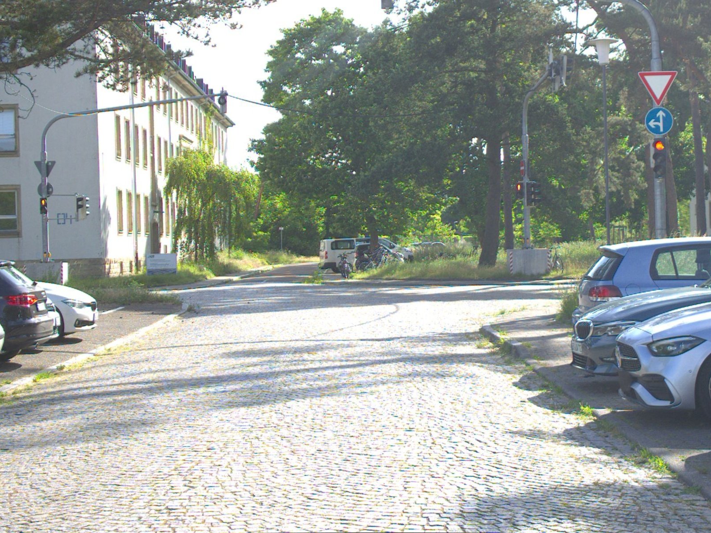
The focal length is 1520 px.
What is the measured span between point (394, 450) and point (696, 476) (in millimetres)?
2234

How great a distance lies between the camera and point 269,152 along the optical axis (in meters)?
76.4

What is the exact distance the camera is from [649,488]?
31.9 feet

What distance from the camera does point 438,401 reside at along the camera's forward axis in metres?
14.6

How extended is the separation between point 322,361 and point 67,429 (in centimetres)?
677

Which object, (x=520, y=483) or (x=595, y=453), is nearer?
(x=520, y=483)

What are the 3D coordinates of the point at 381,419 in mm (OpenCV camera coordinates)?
(225, 1298, 12967)

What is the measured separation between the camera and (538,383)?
16.8 meters

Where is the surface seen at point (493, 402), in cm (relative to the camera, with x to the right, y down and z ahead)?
(131, 129, 1450)

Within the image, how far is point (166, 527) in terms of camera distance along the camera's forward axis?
8.18m

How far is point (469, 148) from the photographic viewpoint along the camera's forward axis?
6237 centimetres

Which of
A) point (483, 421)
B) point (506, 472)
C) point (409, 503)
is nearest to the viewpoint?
point (409, 503)

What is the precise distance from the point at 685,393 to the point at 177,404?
507cm

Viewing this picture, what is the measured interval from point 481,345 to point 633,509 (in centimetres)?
1371

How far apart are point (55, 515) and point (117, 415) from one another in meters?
5.33

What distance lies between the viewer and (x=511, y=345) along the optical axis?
2208 centimetres

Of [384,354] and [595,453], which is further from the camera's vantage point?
[384,354]

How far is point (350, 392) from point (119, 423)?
114 inches

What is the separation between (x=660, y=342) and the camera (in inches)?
488

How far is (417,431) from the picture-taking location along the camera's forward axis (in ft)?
39.7

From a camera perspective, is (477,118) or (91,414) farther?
(477,118)

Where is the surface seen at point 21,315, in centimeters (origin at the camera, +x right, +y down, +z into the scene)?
(-424, 62, 1938)

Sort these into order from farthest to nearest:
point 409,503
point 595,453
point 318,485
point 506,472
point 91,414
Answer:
1. point 91,414
2. point 595,453
3. point 506,472
4. point 318,485
5. point 409,503
